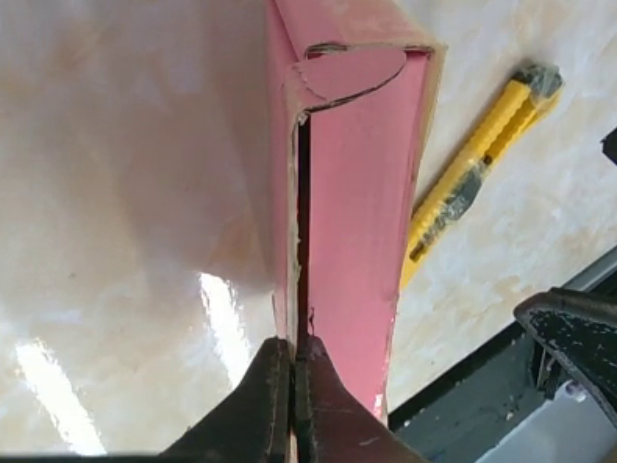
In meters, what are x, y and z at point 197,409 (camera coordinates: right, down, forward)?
(-0.048, 0.077, 0.259)

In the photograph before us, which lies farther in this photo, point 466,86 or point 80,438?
point 466,86

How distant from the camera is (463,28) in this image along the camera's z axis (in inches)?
10.03

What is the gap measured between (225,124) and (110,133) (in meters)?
0.040

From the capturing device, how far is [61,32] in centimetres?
16.0

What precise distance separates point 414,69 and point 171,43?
0.300 feet

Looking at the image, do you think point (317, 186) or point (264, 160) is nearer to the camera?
point (317, 186)

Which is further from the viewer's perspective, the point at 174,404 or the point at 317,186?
the point at 174,404

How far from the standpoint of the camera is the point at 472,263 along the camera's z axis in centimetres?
34.7

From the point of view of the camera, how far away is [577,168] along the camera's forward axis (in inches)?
14.65

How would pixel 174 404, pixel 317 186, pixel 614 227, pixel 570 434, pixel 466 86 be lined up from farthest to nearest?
pixel 570 434 > pixel 614 227 > pixel 466 86 > pixel 174 404 > pixel 317 186

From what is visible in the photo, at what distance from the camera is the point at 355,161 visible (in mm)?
116

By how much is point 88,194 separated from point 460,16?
0.529ft

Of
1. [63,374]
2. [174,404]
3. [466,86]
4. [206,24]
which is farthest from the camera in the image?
[466,86]

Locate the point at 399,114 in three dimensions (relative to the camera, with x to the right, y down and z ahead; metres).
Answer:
(0.017, -0.022, 0.118)

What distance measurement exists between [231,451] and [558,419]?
572mm

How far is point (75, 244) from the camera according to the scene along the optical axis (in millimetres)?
189

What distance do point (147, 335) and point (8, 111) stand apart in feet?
0.316

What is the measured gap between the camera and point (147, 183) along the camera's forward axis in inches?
7.70

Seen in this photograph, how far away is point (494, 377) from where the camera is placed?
17.14 inches

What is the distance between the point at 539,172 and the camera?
347 mm

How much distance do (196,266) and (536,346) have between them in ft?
1.052

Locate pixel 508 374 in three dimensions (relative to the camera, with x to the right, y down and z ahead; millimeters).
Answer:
(147, 106, 447)
